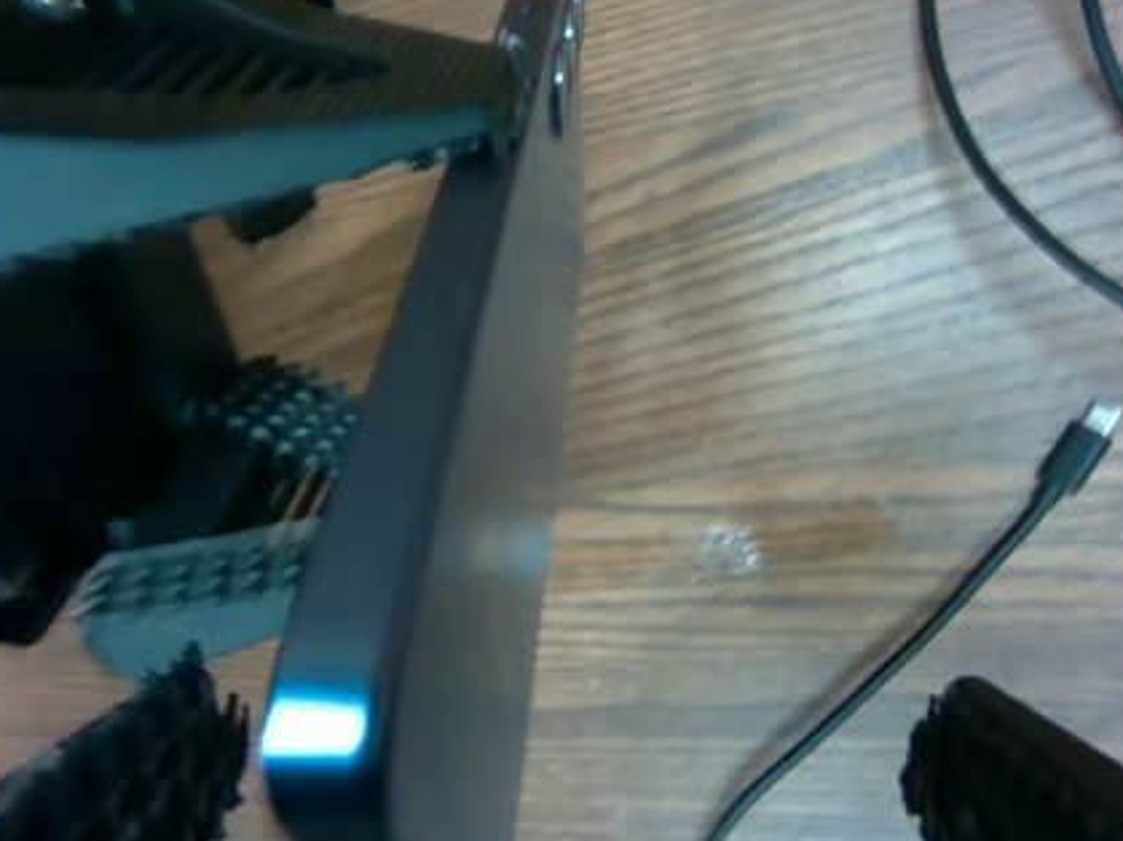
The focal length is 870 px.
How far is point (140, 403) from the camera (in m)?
0.16
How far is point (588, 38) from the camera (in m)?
0.31
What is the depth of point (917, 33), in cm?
27.7
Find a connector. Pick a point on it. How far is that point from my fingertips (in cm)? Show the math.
Where the fingertips would meet: at (596, 720), depth ≈ 9.5 cm
Connector: at (1084, 443), depth ≈ 25.4 cm
Forward = object depth - fingertip depth = 25.4 - 9.5 = 15.9 cm
Right of the fingertips ≈ 14.3 cm
Down from the fingertips ≈ -2.2 cm
Straight-line distance = sqrt(forward^2 + right^2 + down^2) = sqrt(15.9^2 + 14.3^2 + (-2.2)^2) = 21.5 cm
